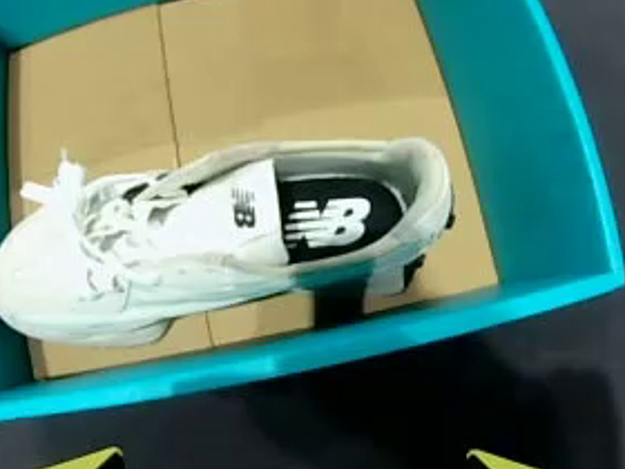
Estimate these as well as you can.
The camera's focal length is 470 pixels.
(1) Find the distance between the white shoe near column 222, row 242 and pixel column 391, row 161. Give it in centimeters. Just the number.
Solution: 9.7
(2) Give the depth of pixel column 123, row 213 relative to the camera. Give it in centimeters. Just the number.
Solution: 22.9
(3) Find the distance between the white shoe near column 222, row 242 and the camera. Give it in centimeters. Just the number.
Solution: 21.7
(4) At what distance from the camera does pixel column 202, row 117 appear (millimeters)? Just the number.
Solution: 334
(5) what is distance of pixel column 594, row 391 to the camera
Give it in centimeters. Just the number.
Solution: 32.0
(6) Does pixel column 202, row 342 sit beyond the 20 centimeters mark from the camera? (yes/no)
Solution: yes
